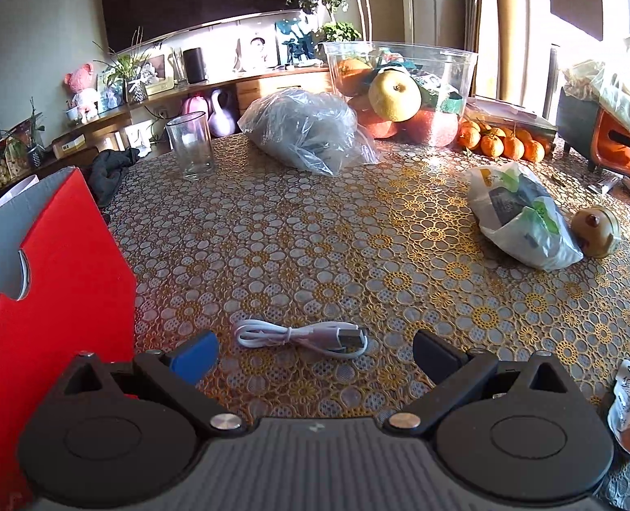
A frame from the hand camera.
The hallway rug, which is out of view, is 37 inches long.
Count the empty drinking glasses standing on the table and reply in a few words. One glass
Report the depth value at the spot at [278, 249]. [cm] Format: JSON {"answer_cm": 24.0}
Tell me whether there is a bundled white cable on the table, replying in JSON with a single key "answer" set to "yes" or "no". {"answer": "yes"}
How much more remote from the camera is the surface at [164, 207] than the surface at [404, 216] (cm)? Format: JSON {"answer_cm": 4.9}
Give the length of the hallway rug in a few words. 37 inches
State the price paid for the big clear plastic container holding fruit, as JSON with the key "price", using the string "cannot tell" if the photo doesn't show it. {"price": "cannot tell"}
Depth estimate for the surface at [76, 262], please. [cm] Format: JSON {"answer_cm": 12.8}
